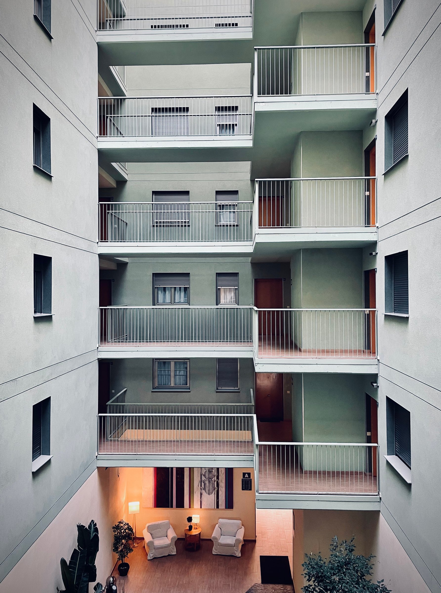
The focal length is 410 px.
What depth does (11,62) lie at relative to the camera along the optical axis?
5.97 m

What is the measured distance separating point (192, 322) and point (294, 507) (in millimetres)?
6465

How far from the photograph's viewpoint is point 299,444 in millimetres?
7973

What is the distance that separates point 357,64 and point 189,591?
1299cm

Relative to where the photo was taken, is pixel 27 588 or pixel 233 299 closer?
pixel 27 588

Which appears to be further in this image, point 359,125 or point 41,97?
point 359,125

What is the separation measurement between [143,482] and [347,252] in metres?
9.58

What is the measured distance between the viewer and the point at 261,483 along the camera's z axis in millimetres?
8281

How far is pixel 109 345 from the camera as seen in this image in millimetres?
10469

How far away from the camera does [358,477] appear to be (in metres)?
8.45

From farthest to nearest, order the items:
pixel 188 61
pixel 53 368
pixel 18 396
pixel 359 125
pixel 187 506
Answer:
pixel 187 506
pixel 188 61
pixel 359 125
pixel 53 368
pixel 18 396

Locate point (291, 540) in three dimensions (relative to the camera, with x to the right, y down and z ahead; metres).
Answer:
(2.21, 7.61, 12.66)

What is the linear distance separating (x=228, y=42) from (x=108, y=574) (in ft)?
44.5

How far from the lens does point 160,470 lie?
519 inches

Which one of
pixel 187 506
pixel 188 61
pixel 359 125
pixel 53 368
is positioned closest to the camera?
pixel 53 368

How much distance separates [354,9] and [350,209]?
4442 millimetres

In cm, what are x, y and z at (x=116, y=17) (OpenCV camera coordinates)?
(-290, -778, 1135)

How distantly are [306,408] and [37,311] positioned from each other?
587 cm

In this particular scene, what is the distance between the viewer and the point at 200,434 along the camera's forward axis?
11266mm

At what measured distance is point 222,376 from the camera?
1320 centimetres

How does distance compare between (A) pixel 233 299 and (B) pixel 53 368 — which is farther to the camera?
(A) pixel 233 299

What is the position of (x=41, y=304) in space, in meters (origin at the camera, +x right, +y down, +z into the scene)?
(-3.23, 0.15, 7.36)

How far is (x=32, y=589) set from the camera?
6.24 m
